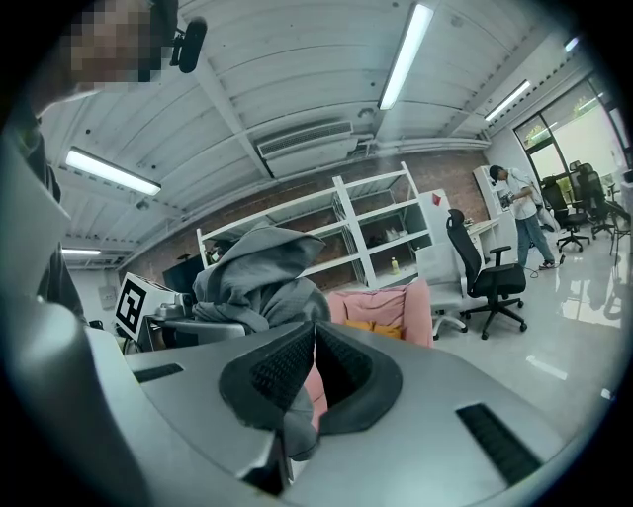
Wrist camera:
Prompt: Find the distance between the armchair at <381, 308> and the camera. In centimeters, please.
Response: 76.7 centimeters

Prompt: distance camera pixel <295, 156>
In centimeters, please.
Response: 189.4 centimeters

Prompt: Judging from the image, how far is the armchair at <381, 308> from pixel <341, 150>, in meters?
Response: 2.232 meters

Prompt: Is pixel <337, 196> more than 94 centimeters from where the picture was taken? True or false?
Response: true

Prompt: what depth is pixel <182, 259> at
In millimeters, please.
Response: 2031 millimeters

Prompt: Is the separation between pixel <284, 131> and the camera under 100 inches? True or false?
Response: true

